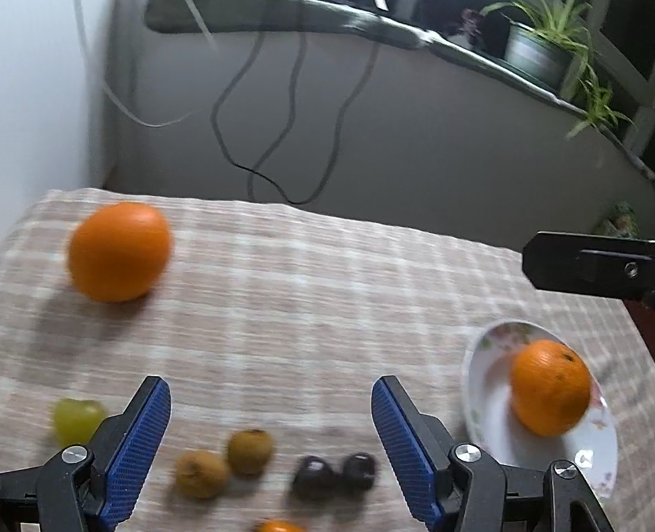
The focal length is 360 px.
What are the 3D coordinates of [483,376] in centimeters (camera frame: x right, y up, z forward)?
(12.1, -8.1, 24.9)

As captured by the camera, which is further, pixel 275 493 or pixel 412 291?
pixel 412 291

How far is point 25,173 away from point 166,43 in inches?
11.83

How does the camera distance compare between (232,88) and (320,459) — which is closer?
(320,459)

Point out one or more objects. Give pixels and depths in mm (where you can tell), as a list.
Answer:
- potted plant (542, 50)
- floral white plate (596, 461)
- green grape (76, 419): 141 mm

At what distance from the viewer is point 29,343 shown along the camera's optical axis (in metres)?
0.178

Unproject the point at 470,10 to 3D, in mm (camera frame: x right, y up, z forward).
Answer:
(563, 925, 999)

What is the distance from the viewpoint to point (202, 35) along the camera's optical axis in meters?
0.427

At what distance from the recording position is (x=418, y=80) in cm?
53.1

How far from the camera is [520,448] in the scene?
0.224 metres

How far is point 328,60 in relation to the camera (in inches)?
19.08

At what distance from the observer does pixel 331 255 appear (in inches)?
12.82

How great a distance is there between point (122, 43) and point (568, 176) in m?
0.927

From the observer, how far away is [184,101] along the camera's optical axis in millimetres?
496

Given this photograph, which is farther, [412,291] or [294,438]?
[412,291]

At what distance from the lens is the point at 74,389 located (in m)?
0.171

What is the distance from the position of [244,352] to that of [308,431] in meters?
0.068

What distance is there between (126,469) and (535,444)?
0.285 metres
